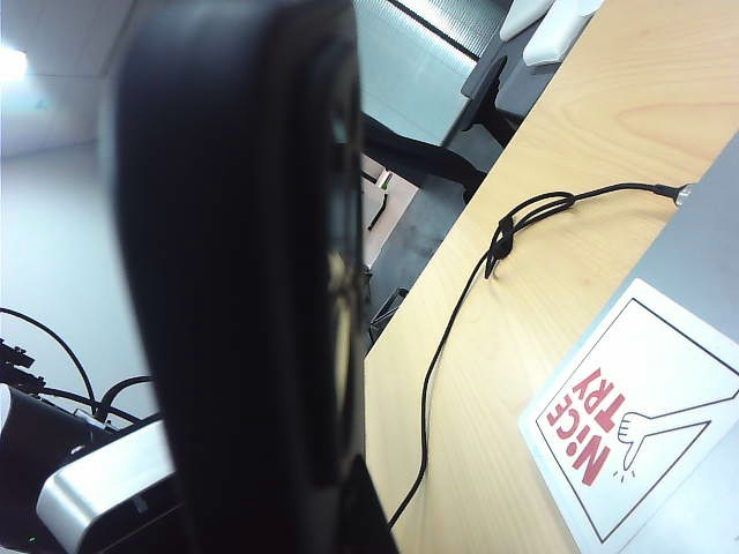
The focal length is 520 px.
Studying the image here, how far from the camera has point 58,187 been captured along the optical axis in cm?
375.0

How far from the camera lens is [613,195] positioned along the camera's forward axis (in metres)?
0.35

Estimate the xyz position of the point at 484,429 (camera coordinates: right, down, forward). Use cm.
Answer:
(7.1, 10.1, 34.3)

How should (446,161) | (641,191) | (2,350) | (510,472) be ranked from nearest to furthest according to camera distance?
(510,472) → (641,191) → (2,350) → (446,161)

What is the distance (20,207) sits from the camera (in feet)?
11.22

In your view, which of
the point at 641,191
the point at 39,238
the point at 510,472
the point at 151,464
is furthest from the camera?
the point at 39,238

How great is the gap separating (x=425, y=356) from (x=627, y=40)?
12.89 inches

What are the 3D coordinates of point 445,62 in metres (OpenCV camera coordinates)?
(0.610, -1.877, 4.653)

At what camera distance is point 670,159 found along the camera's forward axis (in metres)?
0.31

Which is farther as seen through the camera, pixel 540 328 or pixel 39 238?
pixel 39 238

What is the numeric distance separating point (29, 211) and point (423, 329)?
12.233ft

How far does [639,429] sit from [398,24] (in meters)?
4.89

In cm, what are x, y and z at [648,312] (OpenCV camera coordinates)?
(11.8, 1.6, 22.9)

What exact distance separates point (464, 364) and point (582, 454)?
0.20m

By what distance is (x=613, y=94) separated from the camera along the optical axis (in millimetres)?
422

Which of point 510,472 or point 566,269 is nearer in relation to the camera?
point 510,472

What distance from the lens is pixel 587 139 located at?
0.42 m

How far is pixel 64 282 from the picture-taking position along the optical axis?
10.348ft

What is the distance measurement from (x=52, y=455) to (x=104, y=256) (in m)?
3.65

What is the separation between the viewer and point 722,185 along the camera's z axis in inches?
8.94

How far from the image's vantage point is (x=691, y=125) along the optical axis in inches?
12.07

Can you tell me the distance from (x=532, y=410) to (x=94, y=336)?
3216 millimetres
